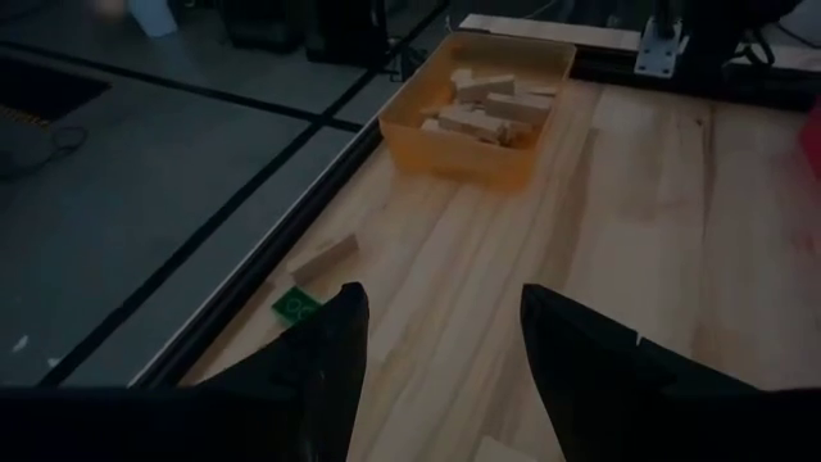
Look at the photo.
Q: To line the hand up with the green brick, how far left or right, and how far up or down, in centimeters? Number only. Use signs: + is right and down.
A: -11.7, +13.4
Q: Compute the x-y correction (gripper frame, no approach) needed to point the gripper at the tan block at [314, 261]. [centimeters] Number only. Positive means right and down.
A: -10.8, +10.8
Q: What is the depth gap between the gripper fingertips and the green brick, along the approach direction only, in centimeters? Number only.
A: 23.2
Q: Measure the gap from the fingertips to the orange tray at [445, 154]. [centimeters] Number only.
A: 38.3
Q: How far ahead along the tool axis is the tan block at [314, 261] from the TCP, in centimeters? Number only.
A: 27.9
